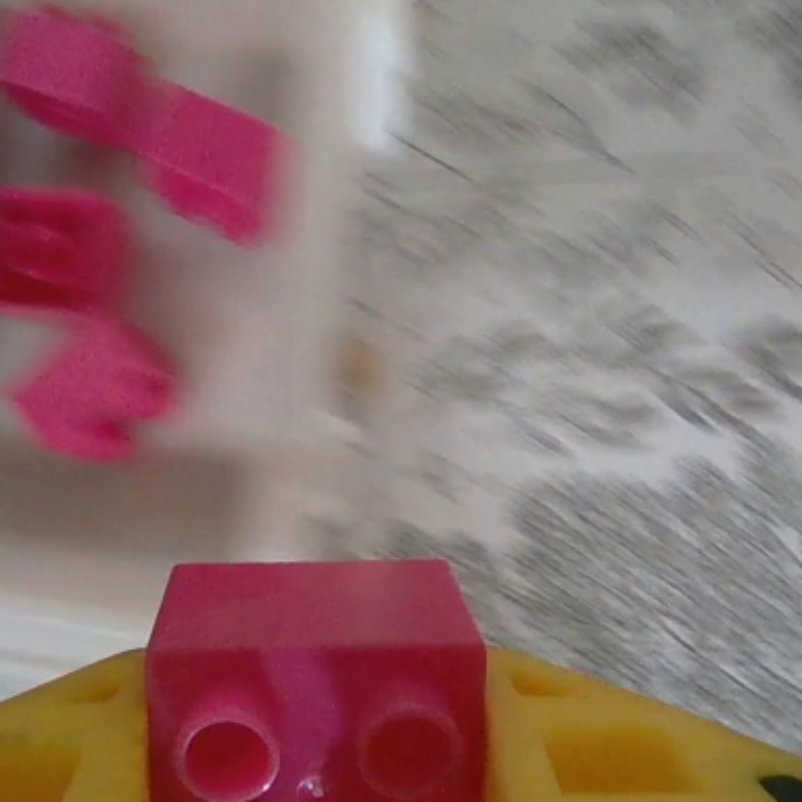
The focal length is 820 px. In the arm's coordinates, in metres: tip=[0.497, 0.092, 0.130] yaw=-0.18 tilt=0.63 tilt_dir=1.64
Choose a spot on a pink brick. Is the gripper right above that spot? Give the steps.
Pink brick: at (318, 717)
Spot straight below the gripper: (313, 692)
Error right in the picture ≈ 0.004 m
Error up in the picture ≈ 0.003 m
Picture right, in the arm's axes = (cos(yaw), sin(yaw)) = (cos(-0.18), sin(-0.18)) = (0.984, -0.179)
Picture up, in the arm's axes = (-sin(yaw), cos(yaw)) = (0.179, 0.984)
Move = error right · picture right + error up · picture up = 0.004 · (0.984, -0.179) + 0.003 · (0.179, 0.984) = (0.004, 0.002) m
New position = tip + move = (0.497, 0.092) + (0.004, 0.002) = (0.501, 0.094) m
Length of the move = √(0.004² + 0.002²) = 0.004 m
Lined up (within 0.02 m)? 0.004 < 0.02, so yes
